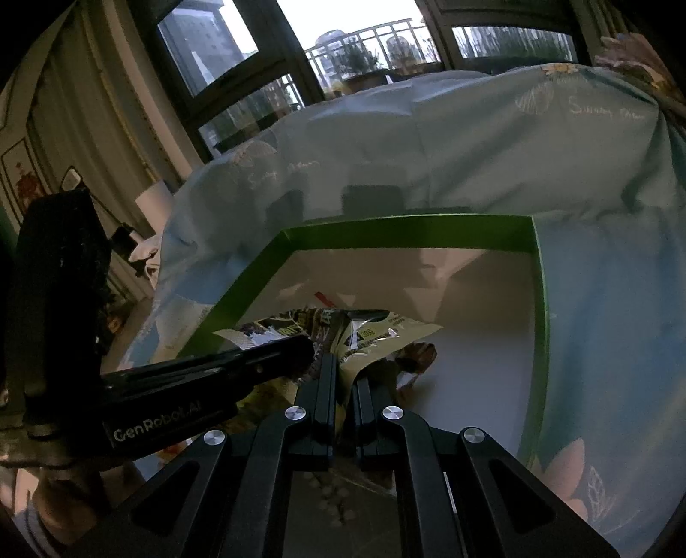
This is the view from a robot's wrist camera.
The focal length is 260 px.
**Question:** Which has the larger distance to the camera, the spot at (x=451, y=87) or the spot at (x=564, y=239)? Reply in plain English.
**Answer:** Of the pair the spot at (x=451, y=87) and the spot at (x=564, y=239), the one farther out is the spot at (x=451, y=87).

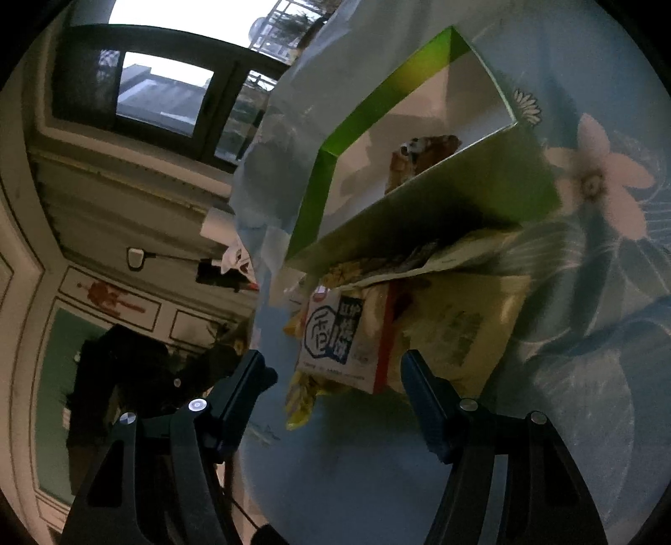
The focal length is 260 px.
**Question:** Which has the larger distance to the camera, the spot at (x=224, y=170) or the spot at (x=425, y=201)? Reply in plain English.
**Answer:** Of the pair the spot at (x=224, y=170) and the spot at (x=425, y=201), the one farther out is the spot at (x=224, y=170).

